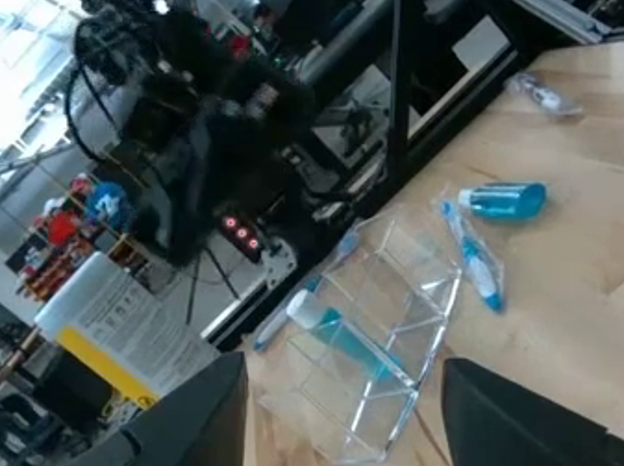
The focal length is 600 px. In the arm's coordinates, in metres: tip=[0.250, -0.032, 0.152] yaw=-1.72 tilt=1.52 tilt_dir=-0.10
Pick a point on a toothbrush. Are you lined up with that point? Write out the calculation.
Toothbrush: pixel (476, 254)
Going straight down, the gripper lands: below the picture
Gap right in the picture ≈ 0.022 m
Gap up in the picture ≈ 0.244 m
Picture right, in the arm's axes = (cos(yaw), sin(yaw)) = (cos(-1.72), sin(-1.72)) = (-0.149, -0.989)
Picture up, in the arm's axes = (-sin(yaw), cos(yaw)) = (0.989, -0.149)
Move = gap right · picture right + gap up · picture up = 0.022 · (-0.149, -0.989) + 0.244 · (0.989, -0.149) = (0.238, -0.058) m
Target = tip + move = (0.250, -0.032) + (0.238, -0.058) = (0.488, -0.090) m
Length of the move = √(0.238² + (-0.058)²) = 0.245 m
Lined up (within 0.02 m)? 0.245 ≥ 0.02, so no
